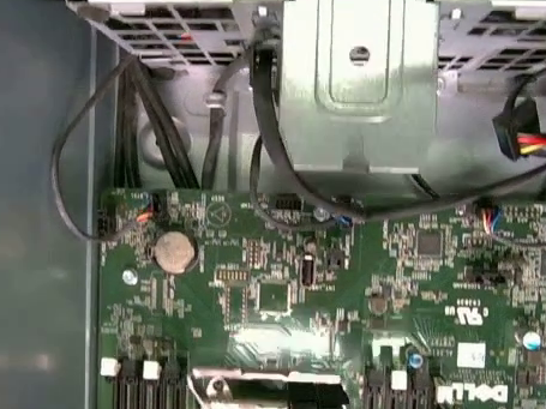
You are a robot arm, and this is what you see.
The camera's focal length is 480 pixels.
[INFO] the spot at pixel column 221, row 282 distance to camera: 23.5 cm.
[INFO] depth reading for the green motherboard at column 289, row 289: 23.3 cm.
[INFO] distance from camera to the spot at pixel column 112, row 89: 24.6 cm.
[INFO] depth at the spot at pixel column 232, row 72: 23.1 cm.
